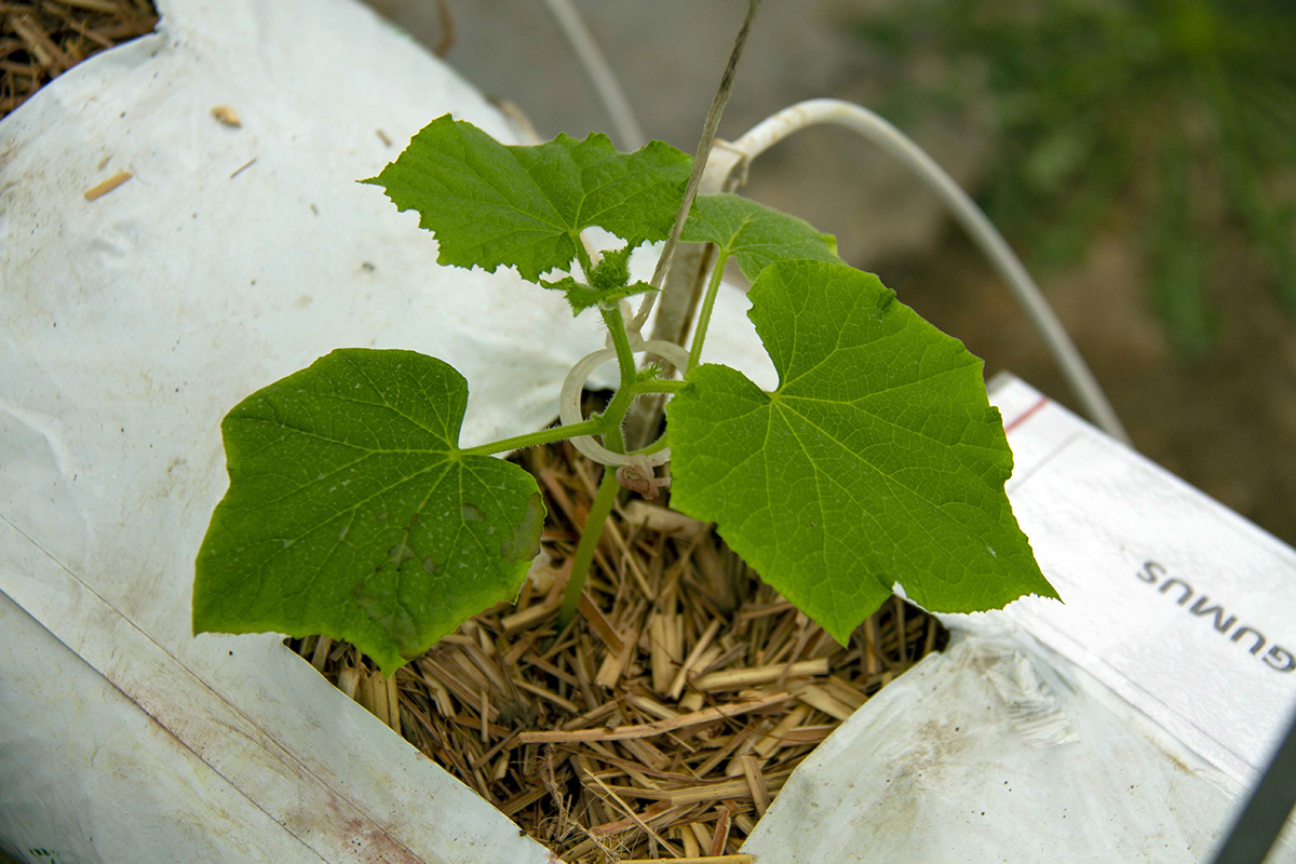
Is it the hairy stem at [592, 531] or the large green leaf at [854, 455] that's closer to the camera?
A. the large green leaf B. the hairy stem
A. the large green leaf
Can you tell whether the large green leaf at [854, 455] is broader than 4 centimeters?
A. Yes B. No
A. Yes
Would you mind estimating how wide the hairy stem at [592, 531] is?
0.5 centimeters
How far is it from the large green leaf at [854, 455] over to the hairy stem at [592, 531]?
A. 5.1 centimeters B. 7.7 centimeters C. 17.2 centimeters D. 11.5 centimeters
B. 7.7 centimeters
